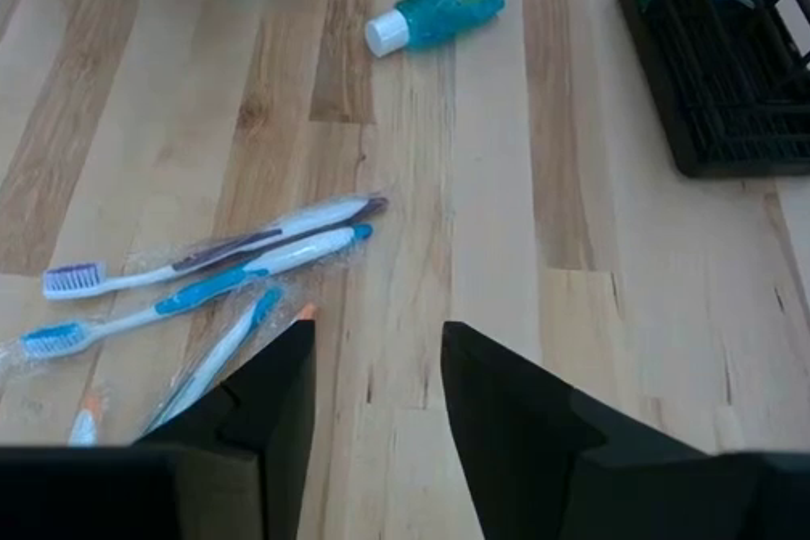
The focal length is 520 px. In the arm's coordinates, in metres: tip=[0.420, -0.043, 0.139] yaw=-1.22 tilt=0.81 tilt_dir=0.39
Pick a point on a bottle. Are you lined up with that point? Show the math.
Bottle: pixel (460, 4)
Spot straight below the gripper: (363, 431)
Error right in the image ~ 0.068 m
Error up in the image ~ 0.252 m
Image right, in the arm's axes = (cos(yaw), sin(yaw)) = (cos(-1.22), sin(-1.22)) = (0.344, -0.939)
Image up, in the arm's axes = (-sin(yaw), cos(yaw)) = (0.939, 0.344)
Move = error right * image right + error up * image up = 0.068 * (0.344, -0.939) + 0.252 * (0.939, 0.344) = (0.260, 0.023) m
Goal = tip + move = (0.420, -0.043) + (0.260, 0.023) = (0.680, -0.020) m
Distance to move = sqrt(0.260**2 + 0.023**2) = 0.261 m
Lined up (within 0.02 m)? 0.261 >= 0.02, so no
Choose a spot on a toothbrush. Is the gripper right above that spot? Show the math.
Toothbrush: pixel (60, 339)
Spot straight below the gripper: (363, 431)
Error right in the image ~ -0.147 m
Error up in the image ~ 0.041 m
Image right, in the arm's axes = (cos(yaw), sin(yaw)) = (cos(-1.22), sin(-1.22)) = (0.344, -0.939)
Image up, in the arm's axes = (-sin(yaw), cos(yaw)) = (0.939, 0.344)
Move = error right * image right + error up * image up = -0.147 * (0.344, -0.939) + 0.041 * (0.939, 0.344) = (-0.012, 0.152) m
Goal = tip + move = (0.420, -0.043) + (-0.012, 0.152) = (0.408, 0.109) m
Distance to move = sqrt((-0.012)**2 + 0.152**2) = 0.152 m
Lined up (within 0.02 m)? 0.152 >= 0.02, so no
